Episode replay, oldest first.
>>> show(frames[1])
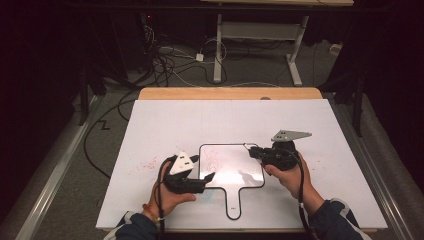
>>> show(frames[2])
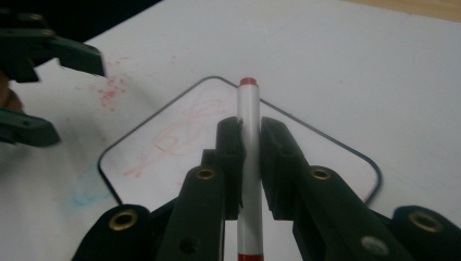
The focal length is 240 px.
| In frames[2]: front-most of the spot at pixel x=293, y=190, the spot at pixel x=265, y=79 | the spot at pixel x=293, y=190 |
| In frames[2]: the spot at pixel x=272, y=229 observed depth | 16.0 centimeters |
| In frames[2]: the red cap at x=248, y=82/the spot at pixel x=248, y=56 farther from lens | the spot at pixel x=248, y=56 |
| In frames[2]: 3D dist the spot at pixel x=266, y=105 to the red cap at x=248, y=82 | 12.3 centimeters |
